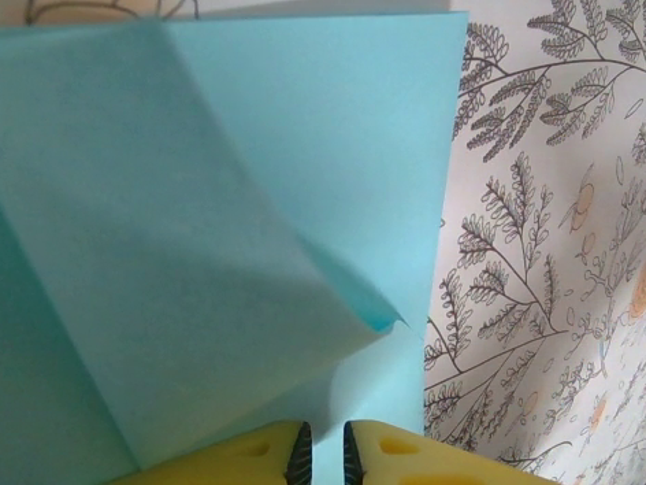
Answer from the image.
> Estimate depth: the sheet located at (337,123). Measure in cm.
7.4 centimetres
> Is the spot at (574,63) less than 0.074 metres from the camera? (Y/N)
N
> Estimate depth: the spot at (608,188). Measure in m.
0.157 metres
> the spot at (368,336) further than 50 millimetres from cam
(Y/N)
Y
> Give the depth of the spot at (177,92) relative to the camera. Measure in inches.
2.2 inches
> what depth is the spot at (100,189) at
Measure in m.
0.054 metres
